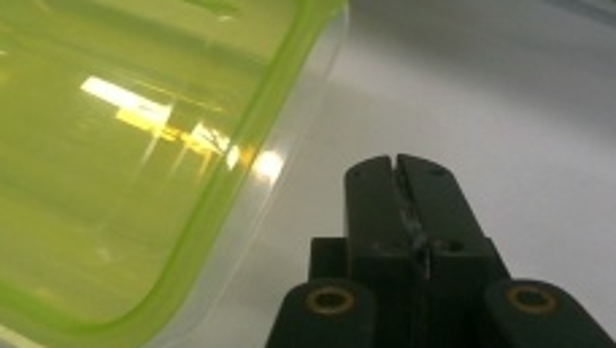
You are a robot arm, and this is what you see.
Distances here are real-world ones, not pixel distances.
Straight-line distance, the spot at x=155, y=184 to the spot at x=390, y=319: 9.9 cm.
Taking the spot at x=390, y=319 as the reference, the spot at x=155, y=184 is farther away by 8.3 cm.
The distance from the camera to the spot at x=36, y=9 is 17.1 cm.
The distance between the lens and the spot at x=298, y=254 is 16.5 cm.
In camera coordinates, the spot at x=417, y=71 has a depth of 18.1 cm.
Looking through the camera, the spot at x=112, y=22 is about 16.8 cm away.
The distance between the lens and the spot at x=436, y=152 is 17.0 cm.
